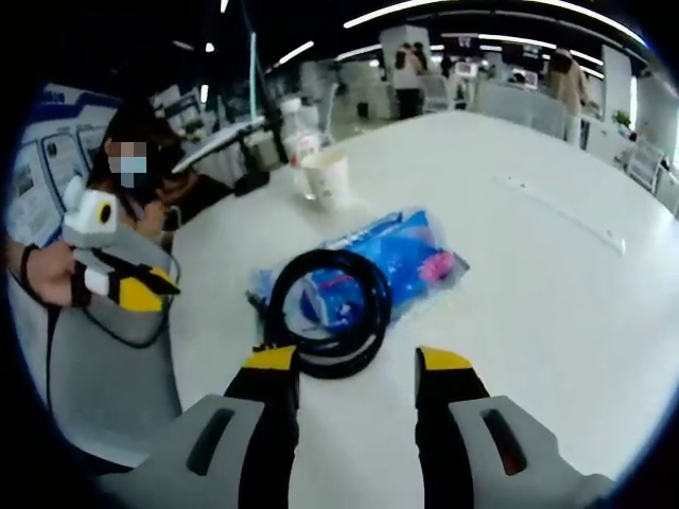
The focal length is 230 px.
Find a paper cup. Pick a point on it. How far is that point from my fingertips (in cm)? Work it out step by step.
Where the fingertips would meet: pixel (368, 340), depth: about 12.8 cm
Paper cup: pixel (326, 169), depth: about 28.5 cm
Ahead = object depth - fingertip depth = 28.5 - 12.8 = 15.7 cm
Right of the fingertips: about -4.2 cm
Down from the fingertips: about -16.1 cm
Total distance = sqrt(ahead^2 + right^2 + down^2) = sqrt(15.7^2 + (-4.2)^2 + (-16.1)^2) = 22.9 cm
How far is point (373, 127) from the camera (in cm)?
335.7
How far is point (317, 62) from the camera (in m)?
3.171
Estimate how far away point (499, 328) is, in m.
0.161
